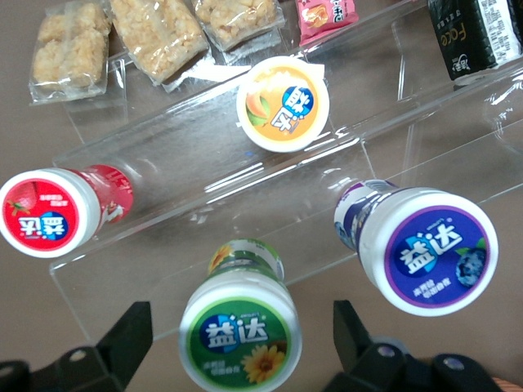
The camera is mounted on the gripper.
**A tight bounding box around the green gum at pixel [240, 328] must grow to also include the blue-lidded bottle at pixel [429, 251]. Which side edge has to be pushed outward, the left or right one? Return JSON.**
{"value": "right"}

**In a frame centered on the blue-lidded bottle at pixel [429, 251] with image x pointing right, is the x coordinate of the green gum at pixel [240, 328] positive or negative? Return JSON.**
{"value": "negative"}

